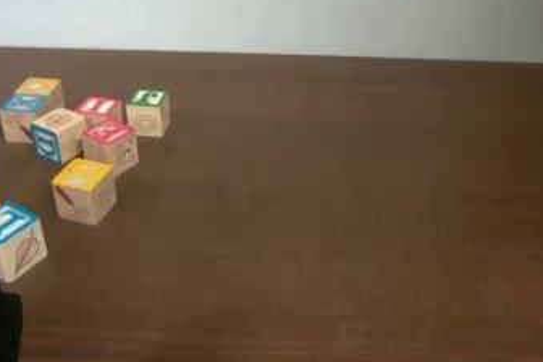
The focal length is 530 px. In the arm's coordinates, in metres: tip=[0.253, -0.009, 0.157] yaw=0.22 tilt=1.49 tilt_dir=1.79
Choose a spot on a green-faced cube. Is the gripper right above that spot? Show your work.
Green-faced cube: at (147, 107)
Where the gripper would land: below the picture
Gap right in the picture ≈ -0.095 m
Gap up in the picture ≈ 0.322 m
Picture right, in the arm's axes = (cos(yaw), sin(yaw)) = (cos(0.22), sin(0.22)) = (0.976, 0.218)
Picture up, in the arm's axes = (-sin(yaw), cos(yaw)) = (-0.218, 0.976)
Move = gap right × picture right + gap up × picture up = -0.095 × (0.976, 0.218) + 0.322 × (-0.218, 0.976) = (-0.163, 0.294) m
Target = tip + move = (0.253, -0.009) + (-0.163, 0.294) = (0.090, 0.285) m
Distance to move = √((-0.163)² + 0.294²) = 0.336 m
Lined up (within 0.02 m)? 0.336 ≥ 0.02, so no
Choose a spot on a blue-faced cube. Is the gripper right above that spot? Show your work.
Blue-faced cube: at (7, 241)
Where the gripper would land: below the picture
Gap right in the picture ≈ -0.144 m
Gap up in the picture ≈ 0.159 m
Picture right, in the arm's axes = (cos(yaw), sin(yaw)) = (cos(0.22), sin(0.22)) = (0.976, 0.218)
Picture up, in the arm's axes = (-sin(yaw), cos(yaw)) = (-0.218, 0.976)
Move = gap right × picture right + gap up × picture up = -0.144 × (0.976, 0.218) + 0.159 × (-0.218, 0.976) = (-0.175, 0.124) m
Target = tip + move = (0.253, -0.009) + (-0.175, 0.124) = (0.078, 0.115) m
Distance to move = √((-0.175)² + 0.124²) = 0.214 m
Lined up (within 0.02 m)? 0.214 ≥ 0.02, so no
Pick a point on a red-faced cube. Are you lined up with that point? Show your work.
Red-faced cube: at (109, 139)
Where the gripper would land: below the picture
Gap right in the picture ≈ -0.114 m
Gap up in the picture ≈ 0.269 m
Picture right, in the arm's axes = (cos(yaw), sin(yaw)) = (cos(0.22), sin(0.22)) = (0.976, 0.218)
Picture up, in the arm's axes = (-sin(yaw), cos(yaw)) = (-0.218, 0.976)
Move = gap right × picture right + gap up × picture up = -0.114 × (0.976, 0.218) + 0.269 × (-0.218, 0.976) = (-0.170, 0.238) m
Target = tip + move = (0.253, -0.009) + (-0.170, 0.238) = (0.083, 0.229) m
Distance to move = √((-0.170)² + 0.238²) = 0.292 m
Lined up (within 0.02 m)? 0.292 ≥ 0.02, so no
